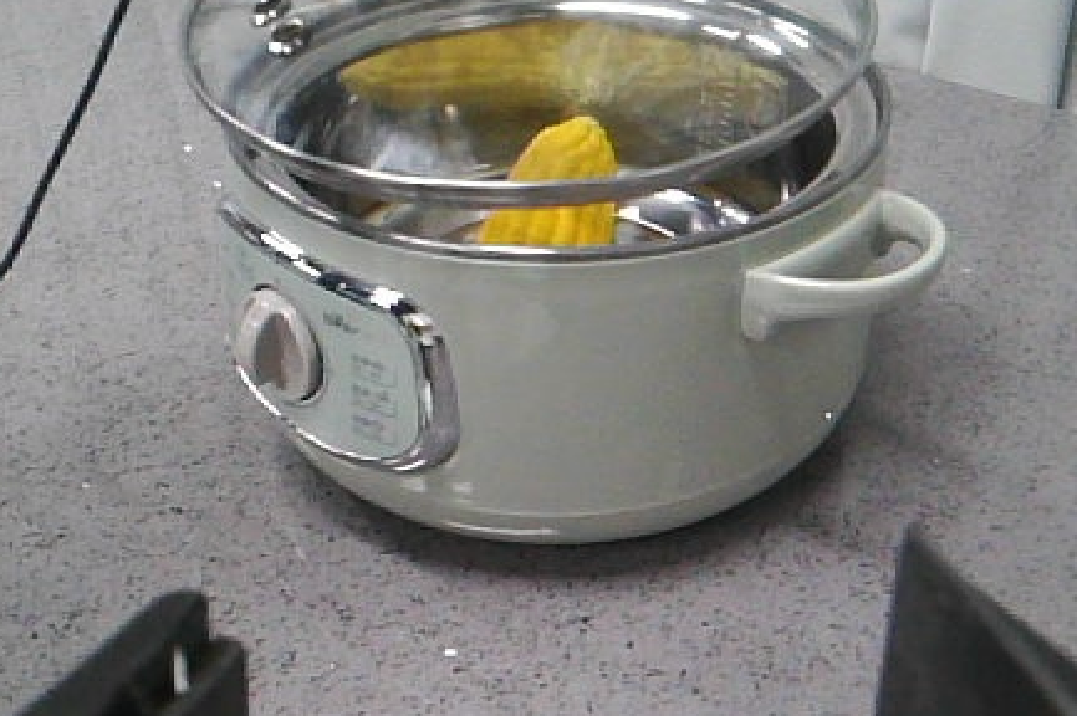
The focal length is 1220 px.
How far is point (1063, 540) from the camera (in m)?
0.441
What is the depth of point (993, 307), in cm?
56.2
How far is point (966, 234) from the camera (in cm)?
61.2
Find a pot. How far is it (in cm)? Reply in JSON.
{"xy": [603, 389], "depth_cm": 37.4}
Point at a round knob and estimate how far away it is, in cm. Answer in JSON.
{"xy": [277, 349], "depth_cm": 40.3}
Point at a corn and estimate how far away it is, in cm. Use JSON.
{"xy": [570, 150], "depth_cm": 45.4}
